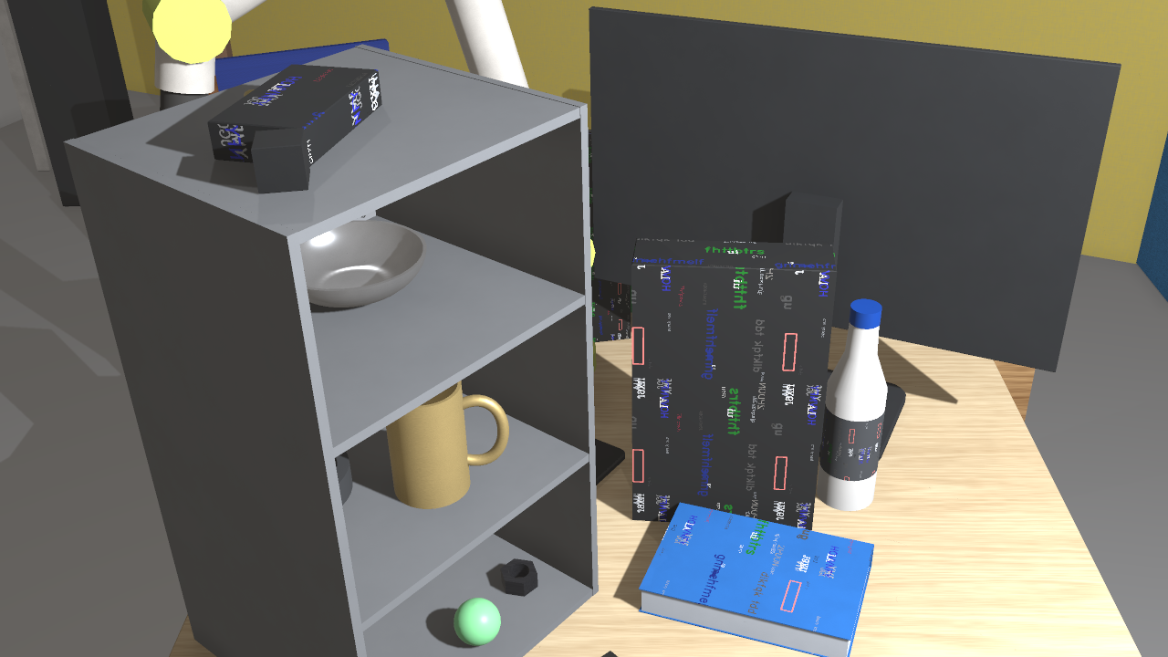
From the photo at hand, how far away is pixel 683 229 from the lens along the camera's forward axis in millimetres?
1358

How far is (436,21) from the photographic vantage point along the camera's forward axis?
416.6 cm

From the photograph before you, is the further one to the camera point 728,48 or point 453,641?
point 728,48

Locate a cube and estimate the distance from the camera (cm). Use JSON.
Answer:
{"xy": [280, 161], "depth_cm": 75.9}

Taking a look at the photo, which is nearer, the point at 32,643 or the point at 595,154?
the point at 595,154

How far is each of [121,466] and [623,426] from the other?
176.6 cm

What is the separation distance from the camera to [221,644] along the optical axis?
42.09 inches

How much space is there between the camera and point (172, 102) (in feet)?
3.765

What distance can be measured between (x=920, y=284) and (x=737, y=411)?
26.6cm

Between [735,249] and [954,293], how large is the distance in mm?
290

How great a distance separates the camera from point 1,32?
13.175 ft

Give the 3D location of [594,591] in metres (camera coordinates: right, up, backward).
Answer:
(0.010, -0.255, -1.146)

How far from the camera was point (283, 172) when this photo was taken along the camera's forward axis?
2.505 feet

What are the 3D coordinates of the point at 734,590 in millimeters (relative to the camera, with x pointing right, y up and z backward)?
(140, -245, -1106)

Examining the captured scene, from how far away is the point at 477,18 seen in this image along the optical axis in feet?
3.974

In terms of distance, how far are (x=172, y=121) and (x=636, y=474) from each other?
0.572 meters

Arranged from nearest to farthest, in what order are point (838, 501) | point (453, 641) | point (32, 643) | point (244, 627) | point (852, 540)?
point (244, 627)
point (453, 641)
point (852, 540)
point (838, 501)
point (32, 643)

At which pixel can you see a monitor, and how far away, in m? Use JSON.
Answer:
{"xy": [858, 169], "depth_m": 1.231}

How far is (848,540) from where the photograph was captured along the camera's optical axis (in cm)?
116.2
